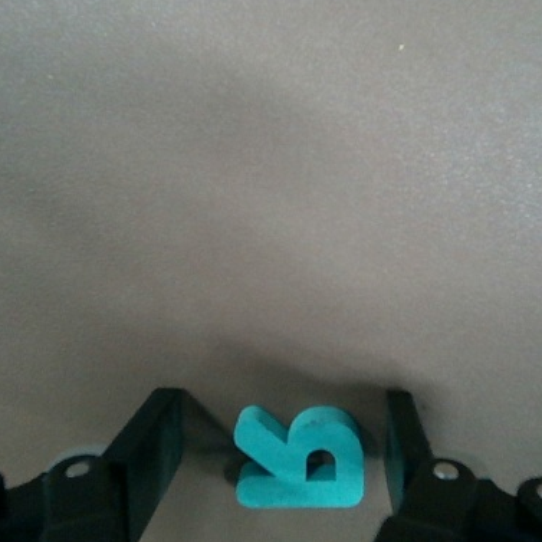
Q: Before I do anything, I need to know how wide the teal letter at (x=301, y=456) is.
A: Looks like 1.2 in.
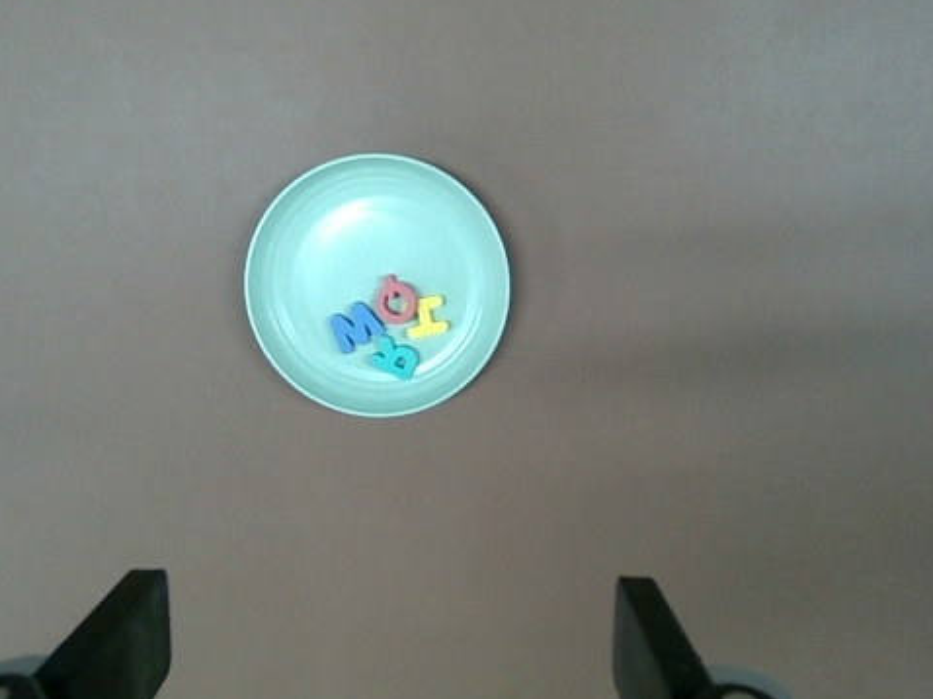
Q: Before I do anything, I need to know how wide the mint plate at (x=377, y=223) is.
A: Looks like 7.8 in.
